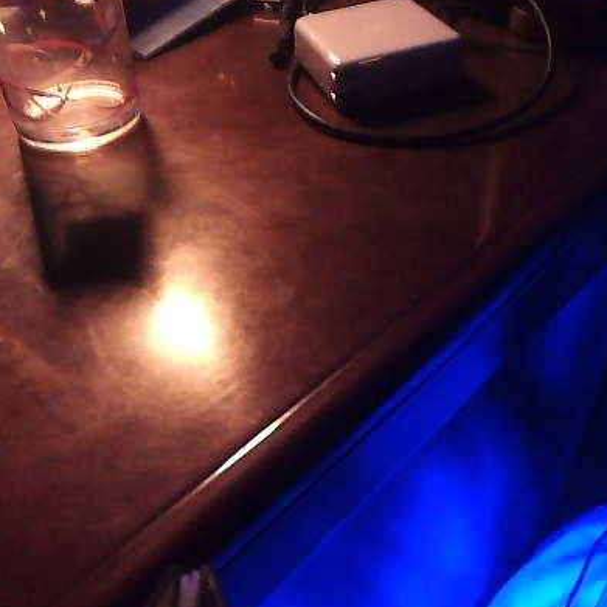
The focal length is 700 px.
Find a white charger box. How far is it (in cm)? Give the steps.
Pixel: (368, 52)
Endpoints: (304, 67), (460, 35)
Apparent size = √((460 − 304)² + (67 − 35)²) = 159 px
Real size ≈ 9.2 cm
Depth = focal length × real size / apparent size = 700 × 9.2 / 159 = 40.5 cm
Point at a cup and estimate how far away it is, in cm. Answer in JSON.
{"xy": [55, 34], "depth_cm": 36.1}
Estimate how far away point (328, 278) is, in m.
0.290
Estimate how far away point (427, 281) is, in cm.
28.3
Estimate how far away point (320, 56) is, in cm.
41.1
